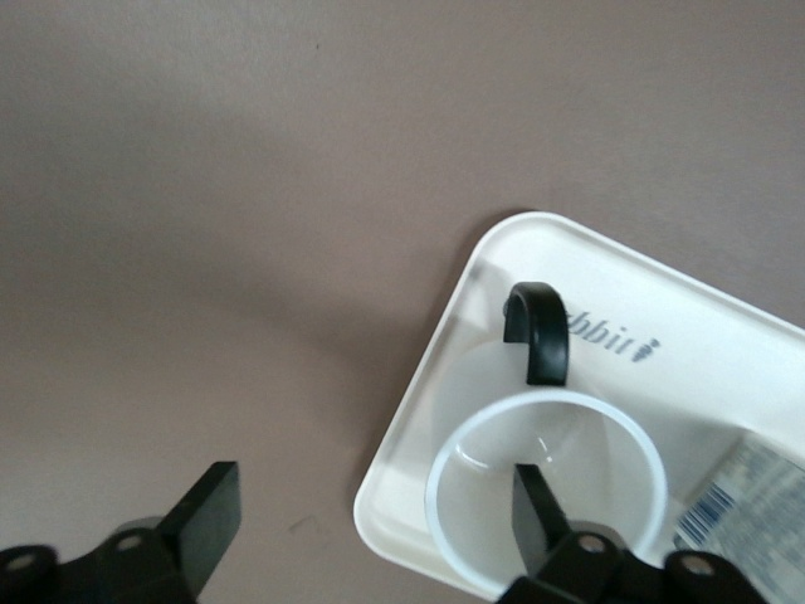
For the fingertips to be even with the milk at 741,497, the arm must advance 3.4 inches.
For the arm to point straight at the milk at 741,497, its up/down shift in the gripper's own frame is 1.8 inches down.
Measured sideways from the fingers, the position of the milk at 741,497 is 7.3 inches right.
